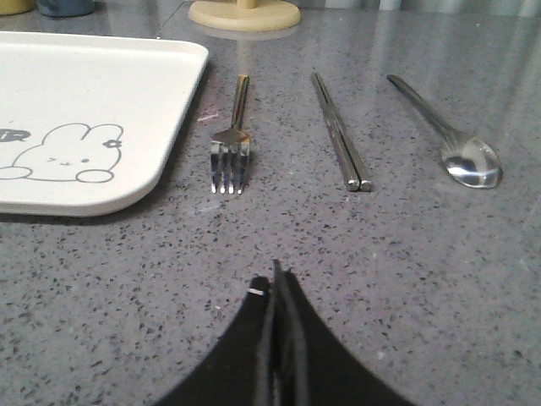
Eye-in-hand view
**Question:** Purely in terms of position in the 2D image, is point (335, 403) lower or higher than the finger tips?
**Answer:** lower

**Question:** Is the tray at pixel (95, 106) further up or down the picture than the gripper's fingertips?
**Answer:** up

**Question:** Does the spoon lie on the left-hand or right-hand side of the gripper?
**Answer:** right

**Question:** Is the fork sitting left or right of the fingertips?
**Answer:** left

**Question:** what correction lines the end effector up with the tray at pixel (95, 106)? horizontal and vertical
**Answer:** left: 134mm; up: 22mm

